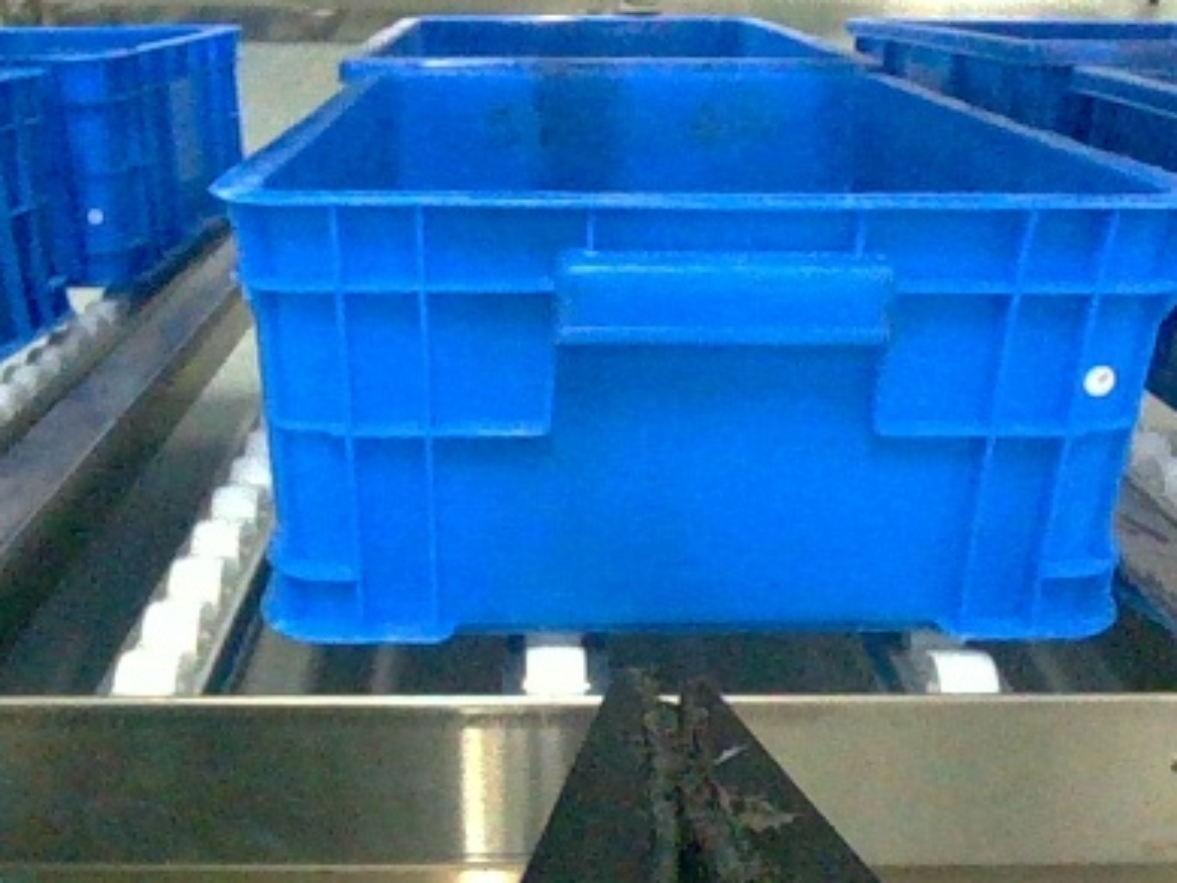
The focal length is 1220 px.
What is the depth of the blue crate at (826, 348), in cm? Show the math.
True span: about 29.5 cm
Endpoints: (263, 354), (1152, 346)
Apparent span = sqrt((1152 - 263)^2 + (354 - 346)^2) = 889 px
Distance from the camera = focal length * true span / apparent span = 1220 * 29.5 / 889 = 40.5 cm
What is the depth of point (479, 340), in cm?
39.0
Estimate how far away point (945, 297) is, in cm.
39.0
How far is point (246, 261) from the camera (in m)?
0.380
